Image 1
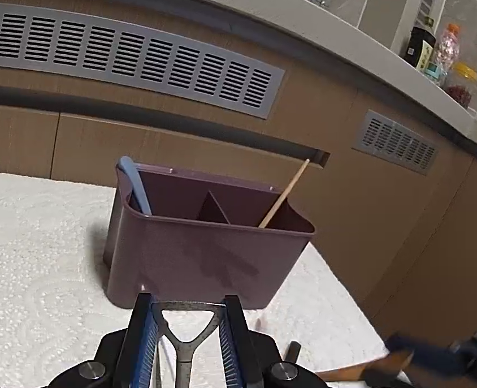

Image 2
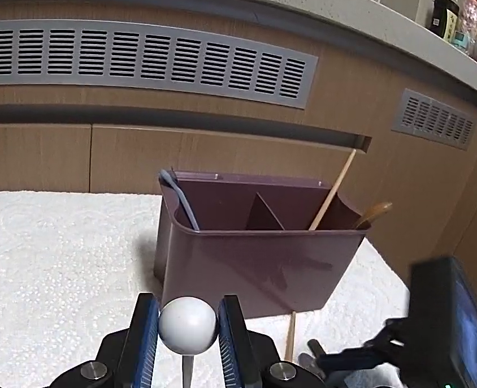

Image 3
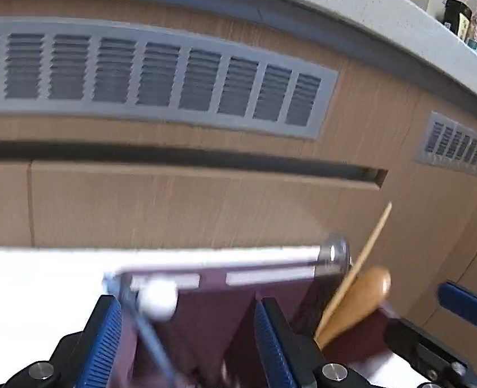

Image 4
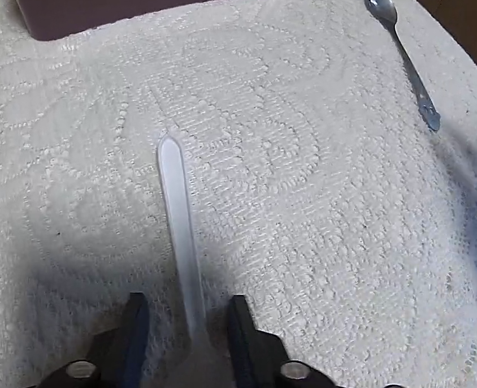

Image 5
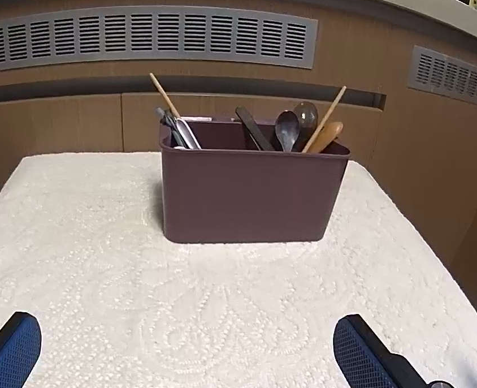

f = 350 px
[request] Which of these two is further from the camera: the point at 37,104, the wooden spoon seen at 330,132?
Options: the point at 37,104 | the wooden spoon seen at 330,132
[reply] the point at 37,104
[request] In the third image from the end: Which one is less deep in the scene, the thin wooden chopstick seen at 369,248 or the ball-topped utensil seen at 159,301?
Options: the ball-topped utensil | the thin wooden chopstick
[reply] the ball-topped utensil
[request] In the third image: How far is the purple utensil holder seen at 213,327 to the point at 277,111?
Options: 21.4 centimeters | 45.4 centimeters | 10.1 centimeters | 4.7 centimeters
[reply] 21.4 centimeters
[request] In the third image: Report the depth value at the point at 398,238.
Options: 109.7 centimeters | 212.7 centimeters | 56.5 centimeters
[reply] 56.5 centimeters
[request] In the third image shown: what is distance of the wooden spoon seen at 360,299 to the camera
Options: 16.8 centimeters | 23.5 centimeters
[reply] 23.5 centimeters
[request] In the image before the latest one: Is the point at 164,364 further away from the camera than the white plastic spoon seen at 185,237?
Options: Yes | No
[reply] No
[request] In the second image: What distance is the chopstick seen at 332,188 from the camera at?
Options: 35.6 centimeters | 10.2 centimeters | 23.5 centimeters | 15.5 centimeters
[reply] 35.6 centimeters
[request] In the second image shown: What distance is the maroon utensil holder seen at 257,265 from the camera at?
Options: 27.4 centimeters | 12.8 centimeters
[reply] 27.4 centimeters
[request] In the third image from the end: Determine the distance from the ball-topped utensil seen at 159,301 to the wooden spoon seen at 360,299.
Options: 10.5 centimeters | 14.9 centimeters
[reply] 14.9 centimeters
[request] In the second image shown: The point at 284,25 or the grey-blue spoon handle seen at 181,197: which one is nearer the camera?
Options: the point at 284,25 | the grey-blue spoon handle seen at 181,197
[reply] the grey-blue spoon handle seen at 181,197
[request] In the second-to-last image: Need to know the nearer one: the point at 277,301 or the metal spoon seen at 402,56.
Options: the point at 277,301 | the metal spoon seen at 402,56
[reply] the point at 277,301
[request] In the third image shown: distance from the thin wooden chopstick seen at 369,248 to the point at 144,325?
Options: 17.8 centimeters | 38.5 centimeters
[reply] 17.8 centimeters
